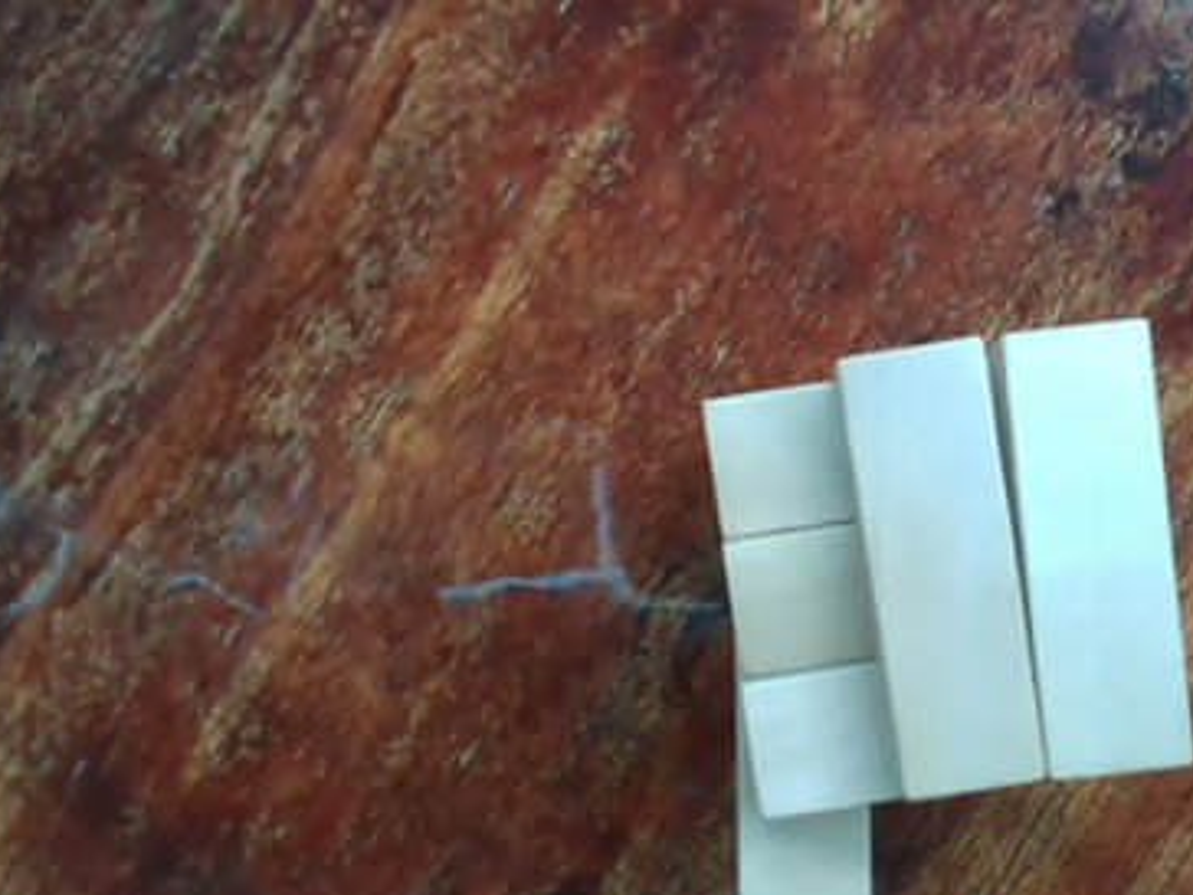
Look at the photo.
Input: Before the grasp: does the matching pale wooden block at pixel (1076,372) fit within a 1 cm grip aperture?
Output: no
Input: Okay, and how long is the matching pale wooden block at pixel (1076,372)? Round it. Reply in plain English.
Output: Probably 7 cm.
